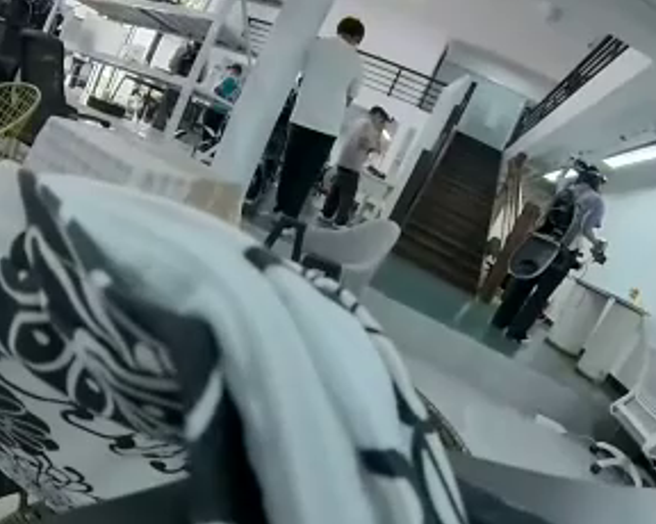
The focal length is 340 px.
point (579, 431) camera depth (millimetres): 1910
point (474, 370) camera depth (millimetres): 2092
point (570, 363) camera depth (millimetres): 2613
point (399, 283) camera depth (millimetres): 2755
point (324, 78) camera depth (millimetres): 2151
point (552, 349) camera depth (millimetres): 2809
